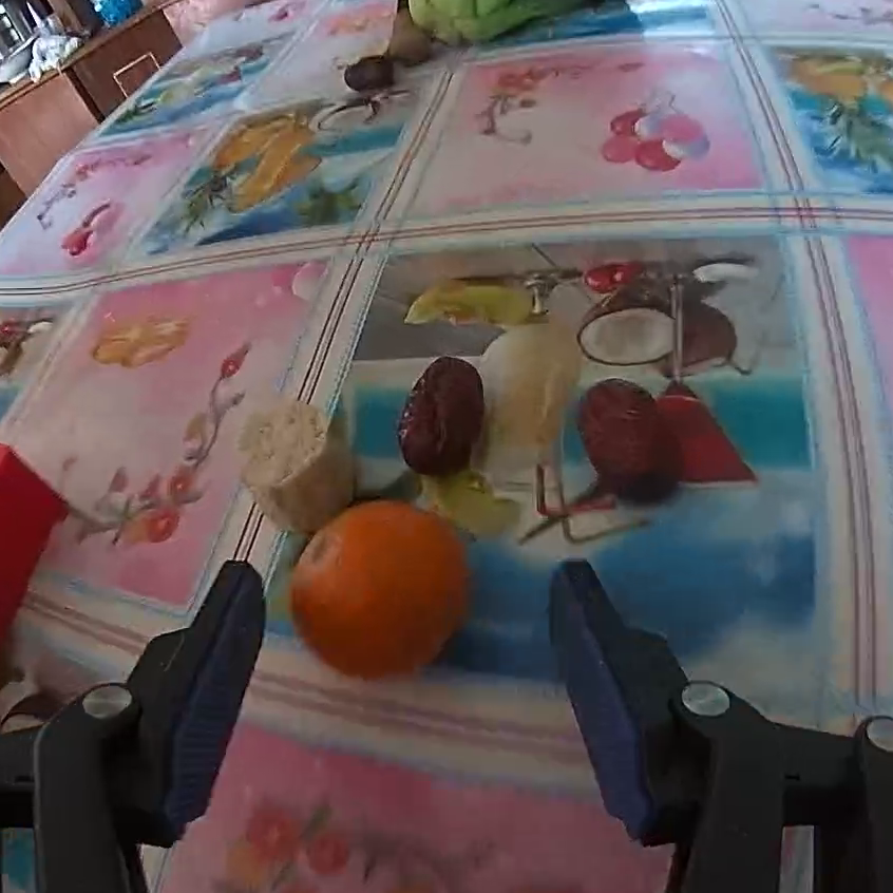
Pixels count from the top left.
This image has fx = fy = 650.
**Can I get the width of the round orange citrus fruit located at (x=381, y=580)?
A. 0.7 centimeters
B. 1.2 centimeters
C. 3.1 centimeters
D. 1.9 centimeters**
C. 3.1 centimeters

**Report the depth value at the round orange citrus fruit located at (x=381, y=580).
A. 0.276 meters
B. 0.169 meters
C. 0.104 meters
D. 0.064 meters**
C. 0.104 meters

